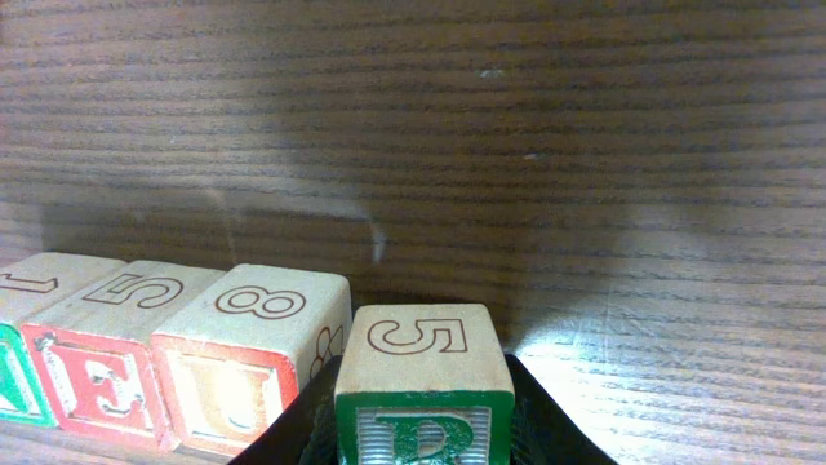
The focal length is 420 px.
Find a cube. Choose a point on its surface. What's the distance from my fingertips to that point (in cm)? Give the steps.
Where the fingertips would meet: at (411, 381), depth ~ 9.5 cm
Cube: at (422, 385), depth ~ 7.2 cm
Forward = object depth - fingertip depth = 7.2 - 9.5 = -2.3 cm
Right of the fingertips ~ 0.2 cm
Down from the fingertips ~ -0.8 cm
Straight-line distance = sqrt(forward**2 + right**2 + down**2) = sqrt((-2.3)**2 + 0.2**2 + (-0.8)**2) = 2.4 cm
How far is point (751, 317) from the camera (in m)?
0.09
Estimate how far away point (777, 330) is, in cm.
8.6
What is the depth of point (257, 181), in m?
0.10
